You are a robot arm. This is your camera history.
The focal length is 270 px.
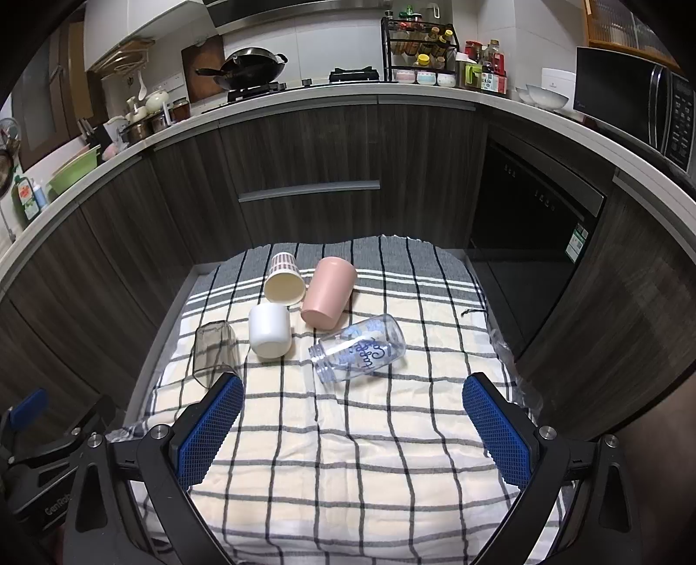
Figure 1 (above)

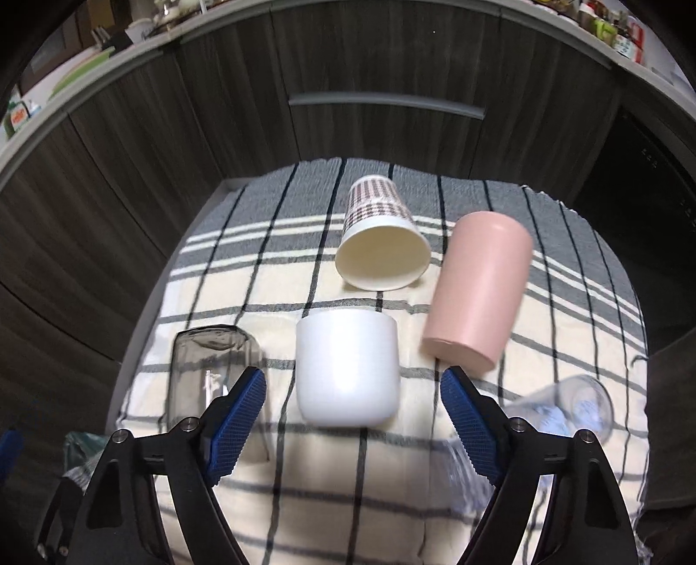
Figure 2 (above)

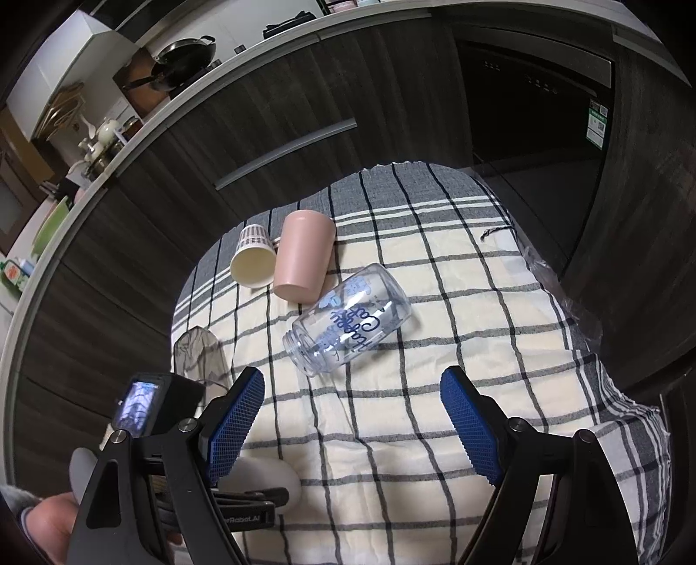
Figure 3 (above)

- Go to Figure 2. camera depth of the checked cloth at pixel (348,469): 0.164 m
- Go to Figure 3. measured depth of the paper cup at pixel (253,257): 0.353 m
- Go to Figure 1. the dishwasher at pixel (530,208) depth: 0.597 m
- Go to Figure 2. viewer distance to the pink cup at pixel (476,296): 0.159 m
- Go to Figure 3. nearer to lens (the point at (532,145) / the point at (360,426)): the point at (360,426)
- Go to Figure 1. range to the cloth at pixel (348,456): 0.291 m
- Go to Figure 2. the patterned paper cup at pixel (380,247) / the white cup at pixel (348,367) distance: 0.093 m
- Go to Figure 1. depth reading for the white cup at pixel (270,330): 0.371 m
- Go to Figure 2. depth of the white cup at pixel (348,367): 0.143 m
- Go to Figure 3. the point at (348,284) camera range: 0.252 m
